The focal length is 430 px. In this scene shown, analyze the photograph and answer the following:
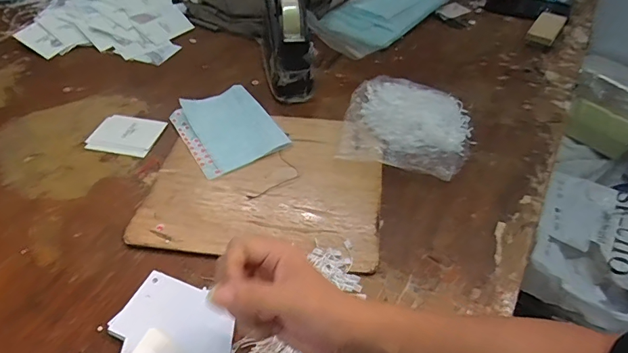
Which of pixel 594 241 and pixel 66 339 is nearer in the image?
pixel 66 339

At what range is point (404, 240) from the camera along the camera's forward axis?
48.5 centimetres

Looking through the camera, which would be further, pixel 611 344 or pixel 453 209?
pixel 453 209

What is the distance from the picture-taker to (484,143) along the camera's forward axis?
23.29 inches

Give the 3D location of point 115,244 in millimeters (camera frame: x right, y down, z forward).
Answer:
(-224, 77, 480)

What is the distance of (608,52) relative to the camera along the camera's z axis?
1.130m

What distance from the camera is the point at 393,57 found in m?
0.762

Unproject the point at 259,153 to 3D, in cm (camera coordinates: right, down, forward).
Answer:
(-7.4, -3.2, 57.6)

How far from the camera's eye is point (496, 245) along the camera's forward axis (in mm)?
482

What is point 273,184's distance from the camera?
1.774 feet

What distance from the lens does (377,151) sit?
1.803ft

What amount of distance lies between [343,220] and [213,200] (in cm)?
16.1

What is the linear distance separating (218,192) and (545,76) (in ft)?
1.857

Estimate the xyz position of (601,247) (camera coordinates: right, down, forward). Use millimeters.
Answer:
(515, 128, 764)

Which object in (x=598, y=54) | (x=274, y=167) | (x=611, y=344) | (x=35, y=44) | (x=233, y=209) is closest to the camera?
(x=611, y=344)

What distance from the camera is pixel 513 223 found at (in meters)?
0.498

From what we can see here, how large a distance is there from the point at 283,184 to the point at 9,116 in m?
0.442

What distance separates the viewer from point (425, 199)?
1.723ft

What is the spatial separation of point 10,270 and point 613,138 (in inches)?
49.85

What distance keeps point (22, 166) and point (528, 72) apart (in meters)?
0.778

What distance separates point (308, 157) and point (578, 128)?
0.880 metres

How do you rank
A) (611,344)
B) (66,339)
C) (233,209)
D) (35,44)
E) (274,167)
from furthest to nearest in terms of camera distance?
(35,44) → (274,167) → (233,209) → (66,339) → (611,344)

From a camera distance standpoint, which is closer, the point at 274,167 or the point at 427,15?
the point at 274,167
